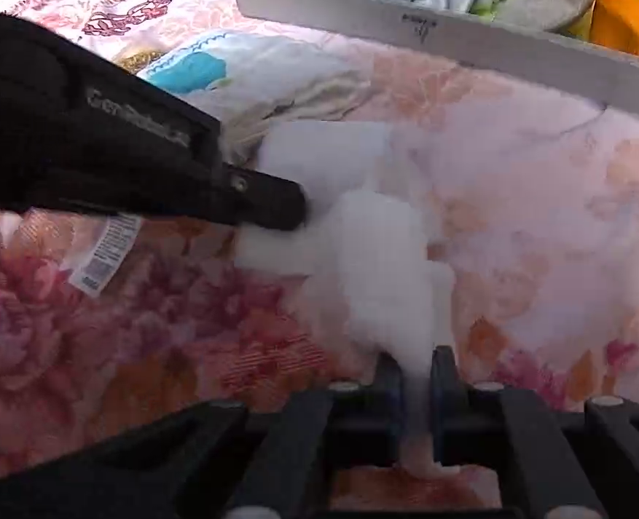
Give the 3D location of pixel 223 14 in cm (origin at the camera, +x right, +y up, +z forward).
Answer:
(-8.9, 20.6, 42.5)

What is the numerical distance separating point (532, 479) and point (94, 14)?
54.2cm

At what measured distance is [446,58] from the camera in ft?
0.971

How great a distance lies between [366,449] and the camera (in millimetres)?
94

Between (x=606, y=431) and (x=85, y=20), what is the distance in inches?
21.19

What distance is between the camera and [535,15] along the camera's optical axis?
0.276 meters

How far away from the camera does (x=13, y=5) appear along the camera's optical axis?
54.0cm

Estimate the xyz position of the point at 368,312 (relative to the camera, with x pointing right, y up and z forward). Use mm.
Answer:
(12, -13, 133)

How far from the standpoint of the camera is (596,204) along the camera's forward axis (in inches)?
7.74

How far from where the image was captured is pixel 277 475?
0.227 ft

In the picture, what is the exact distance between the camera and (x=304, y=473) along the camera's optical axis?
0.069 metres

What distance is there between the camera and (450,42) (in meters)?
0.292

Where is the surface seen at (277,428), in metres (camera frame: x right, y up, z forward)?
(-0.007, -0.027, 0.083)

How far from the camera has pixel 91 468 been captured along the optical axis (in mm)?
68
